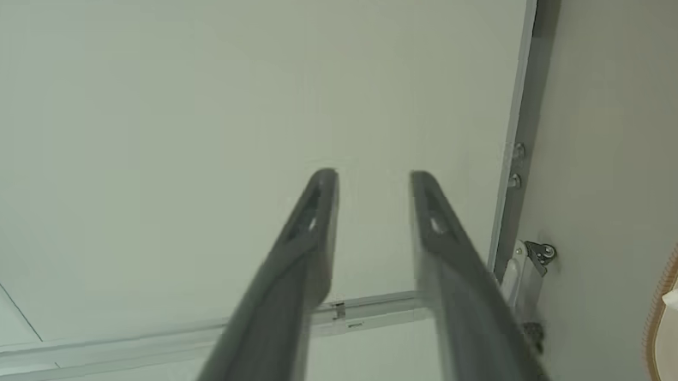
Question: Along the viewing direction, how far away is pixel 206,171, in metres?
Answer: Depth: 0.870 m.

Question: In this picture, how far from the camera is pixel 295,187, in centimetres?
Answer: It's 91.3 cm away.

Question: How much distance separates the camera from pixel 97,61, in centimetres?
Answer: 72.0 cm.

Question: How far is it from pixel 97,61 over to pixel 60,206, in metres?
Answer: 0.340 m

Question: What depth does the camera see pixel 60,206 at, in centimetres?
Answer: It's about 88.4 cm away.

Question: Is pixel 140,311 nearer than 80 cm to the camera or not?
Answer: no

